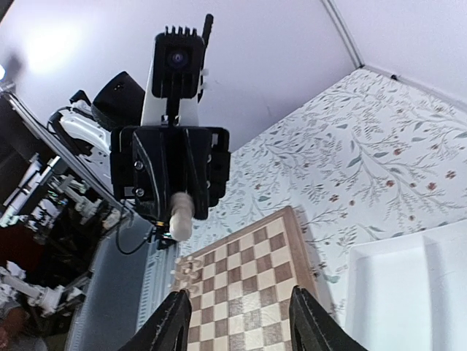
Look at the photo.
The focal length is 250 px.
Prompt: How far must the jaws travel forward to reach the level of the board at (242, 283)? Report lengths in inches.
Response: Approx. 8 inches

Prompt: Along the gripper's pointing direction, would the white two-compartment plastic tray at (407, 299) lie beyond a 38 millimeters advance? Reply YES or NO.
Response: YES

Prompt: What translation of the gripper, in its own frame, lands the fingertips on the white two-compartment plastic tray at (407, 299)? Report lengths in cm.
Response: 21 centimeters to the right, 15 centimeters down, 8 centimeters forward

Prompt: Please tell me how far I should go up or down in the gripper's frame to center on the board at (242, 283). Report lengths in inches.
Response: 9 inches down

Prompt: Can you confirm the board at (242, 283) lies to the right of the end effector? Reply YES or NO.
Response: YES

